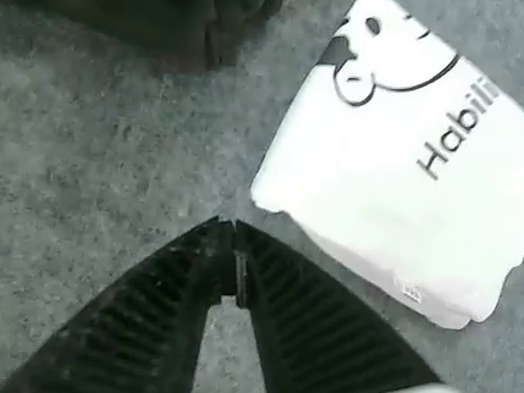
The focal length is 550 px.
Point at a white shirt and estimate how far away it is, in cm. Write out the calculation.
Position in the image: (413, 170)
Edge pixels: (350, 269), (479, 70)
Size in pixels = √((479 − 350)² + (269 − 70)²) = 237 px
Real size ≈ 13.6 cm
Distance from the camera = focal length × real size ÷ size in pixels = 550 × 13.6 ÷ 237 = 31.6 cm
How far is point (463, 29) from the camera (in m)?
0.338
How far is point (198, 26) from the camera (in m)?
0.259
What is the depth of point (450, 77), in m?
0.313
